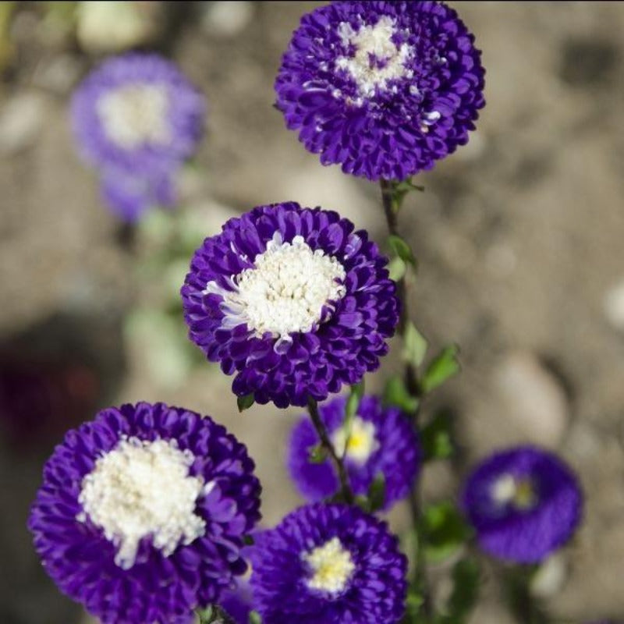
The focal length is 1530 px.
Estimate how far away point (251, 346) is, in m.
0.34
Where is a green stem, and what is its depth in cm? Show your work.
Location: (331, 452)
Edges: (309, 398), (352, 503)
Apparent size = sqrt((352 - 309)^2 + (503 - 398)^2) = 113 px
Physical size ≈ 2.8 cm
Depth = focal length * physical size / apparent size = 1530 * 2.8 / 113 = 37.9 cm
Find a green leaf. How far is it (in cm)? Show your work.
Location: (443, 530)
Edges: (441, 560), (444, 501)
Apparent size = sqrt((444 - 441)^2 + (560 - 501)^2) = 59 px
Physical size ≈ 1.8 cm
Depth = focal length * physical size / apparent size = 1530 * 1.8 / 59 = 46.7 cm
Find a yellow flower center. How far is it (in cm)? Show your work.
Location: (329, 567)
Edges: (326, 591), (333, 537)
Apparent size = sqrt((333 - 326)^2 + (591 - 537)^2) = 54 px
Physical size ≈ 1.3 cm
Depth = focal length * physical size / apparent size = 1530 * 1.3 / 54 = 36.8 cm
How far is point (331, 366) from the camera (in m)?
0.34
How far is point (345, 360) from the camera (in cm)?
33.7
